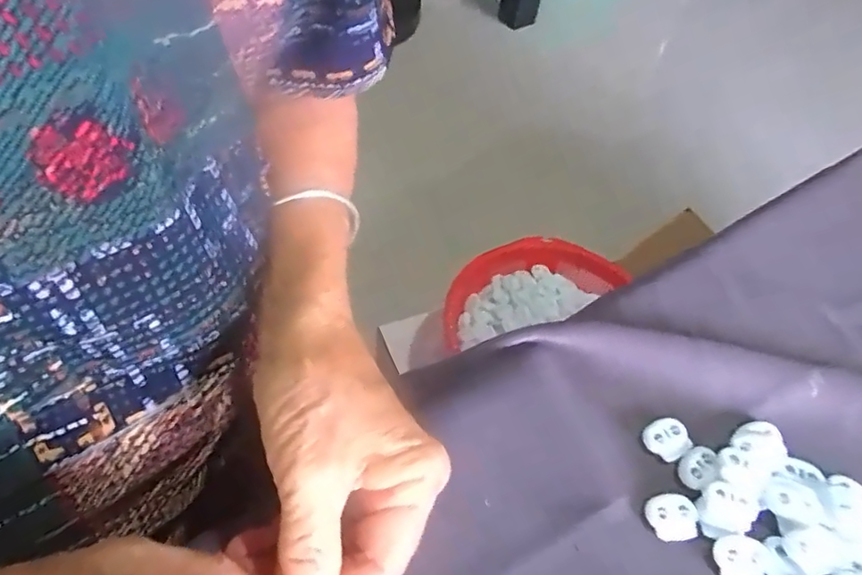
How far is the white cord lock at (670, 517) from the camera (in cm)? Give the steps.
Endpoints: (644, 516), (698, 516)
Physical span: about 2.4 cm
Span in the image = 698 - 644 = 54 px
Focal length: about 570 px
Distance = focal length * physical span / span in the image = 570 * 2.4 / 54 = 25.3 cm
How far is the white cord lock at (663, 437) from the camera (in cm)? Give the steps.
Endpoints: (650, 422), (680, 458)
Physical span: about 2.2 cm
Span in the image = sqrt((680 - 650)^2 + (458 - 422)^2) = 47 px
Distance = focal length * physical span / span in the image = 570 * 2.2 / 47 = 26.7 cm
